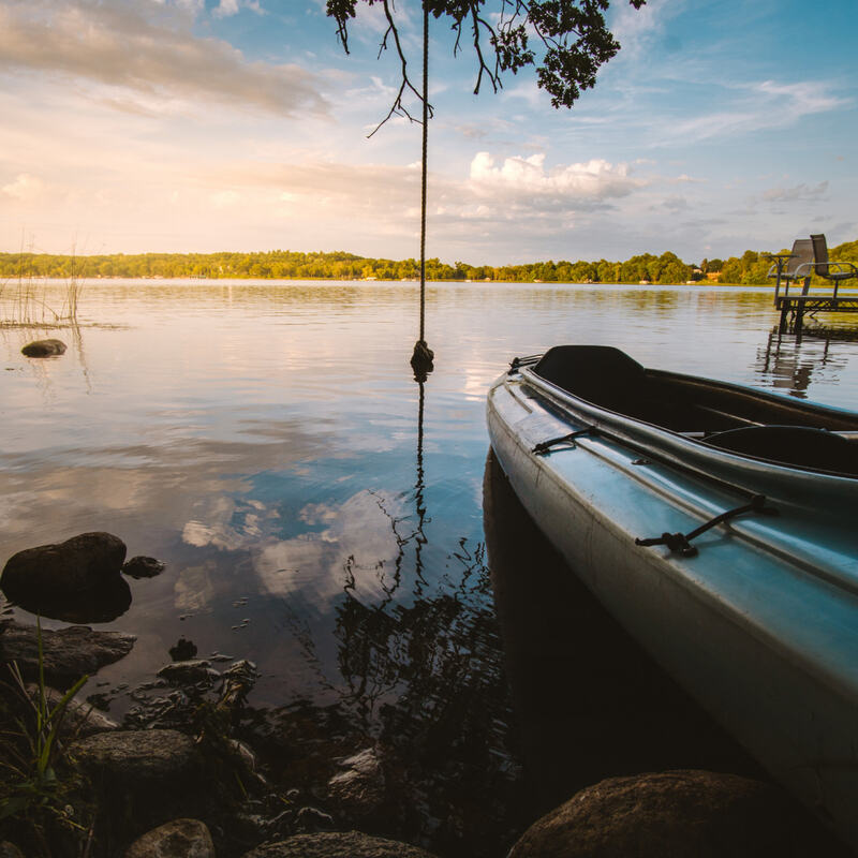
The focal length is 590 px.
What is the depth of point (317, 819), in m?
2.131
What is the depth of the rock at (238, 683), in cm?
290.6
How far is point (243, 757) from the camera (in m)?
2.359
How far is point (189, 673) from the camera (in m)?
3.002
